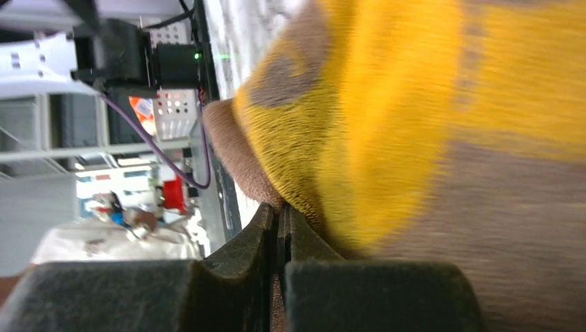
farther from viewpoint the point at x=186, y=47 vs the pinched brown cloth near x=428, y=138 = the point at x=186, y=47
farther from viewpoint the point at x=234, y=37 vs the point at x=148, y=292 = the point at x=234, y=37
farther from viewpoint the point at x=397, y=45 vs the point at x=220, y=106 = the point at x=220, y=106
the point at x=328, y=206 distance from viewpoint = 117 mm
